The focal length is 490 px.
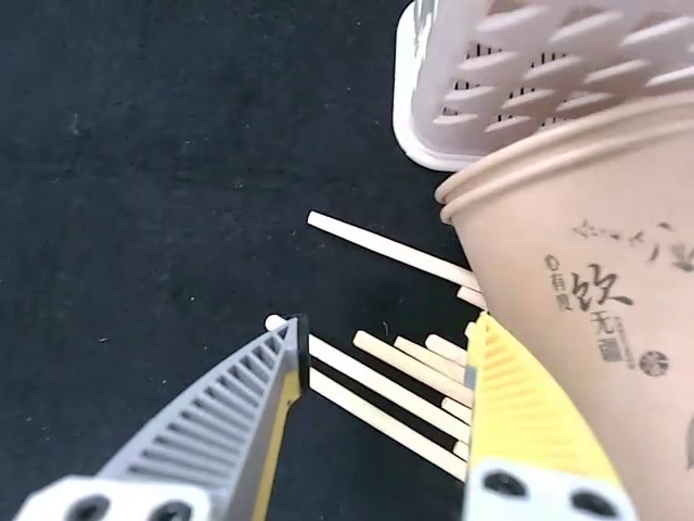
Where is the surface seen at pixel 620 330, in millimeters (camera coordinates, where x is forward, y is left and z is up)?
(106, -61, -16)

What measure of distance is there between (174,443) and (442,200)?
0.089 metres

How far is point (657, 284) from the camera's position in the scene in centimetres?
10.4

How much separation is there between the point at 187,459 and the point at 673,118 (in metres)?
0.115

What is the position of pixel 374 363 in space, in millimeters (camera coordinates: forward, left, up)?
(164, -13, -36)

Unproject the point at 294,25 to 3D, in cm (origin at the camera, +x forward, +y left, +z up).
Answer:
(19.0, 1.6, 8.8)

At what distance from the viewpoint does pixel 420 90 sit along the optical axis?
15.2cm

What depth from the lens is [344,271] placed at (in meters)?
0.171

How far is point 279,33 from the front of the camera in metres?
0.190

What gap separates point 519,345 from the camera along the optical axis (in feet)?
0.350

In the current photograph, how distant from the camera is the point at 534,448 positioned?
7.8 cm

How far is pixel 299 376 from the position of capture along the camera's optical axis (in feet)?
0.376

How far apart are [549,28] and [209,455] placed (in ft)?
0.358

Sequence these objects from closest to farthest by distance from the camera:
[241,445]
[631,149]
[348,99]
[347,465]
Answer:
1. [241,445]
2. [631,149]
3. [347,465]
4. [348,99]

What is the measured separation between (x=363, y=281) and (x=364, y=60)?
85 millimetres

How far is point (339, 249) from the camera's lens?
0.567 feet

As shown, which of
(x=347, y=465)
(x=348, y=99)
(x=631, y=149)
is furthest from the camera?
(x=348, y=99)

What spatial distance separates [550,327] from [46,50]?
0.199m

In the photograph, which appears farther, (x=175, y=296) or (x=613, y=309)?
(x=175, y=296)

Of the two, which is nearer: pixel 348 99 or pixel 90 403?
pixel 90 403

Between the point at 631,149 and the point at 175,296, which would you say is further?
the point at 175,296

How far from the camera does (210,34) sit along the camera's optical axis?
189 millimetres

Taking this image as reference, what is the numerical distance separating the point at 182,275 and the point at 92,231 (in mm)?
36
